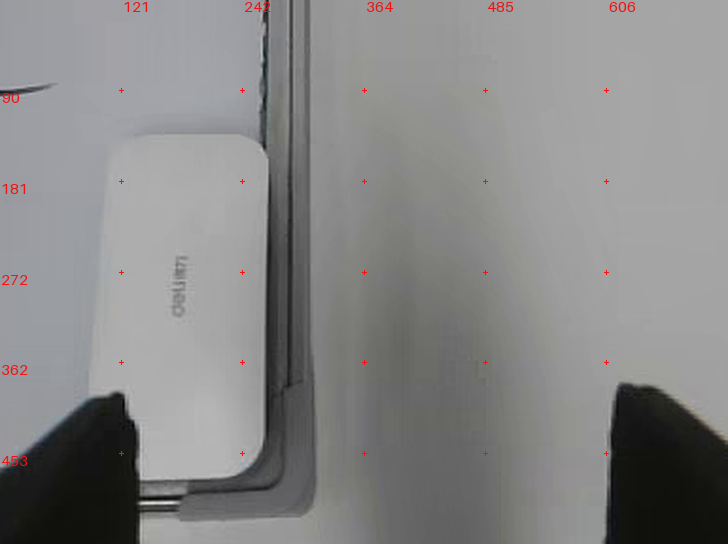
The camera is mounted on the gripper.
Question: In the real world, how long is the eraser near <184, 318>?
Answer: roughly 0.14 metres

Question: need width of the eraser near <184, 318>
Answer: roughly 0.06 metres

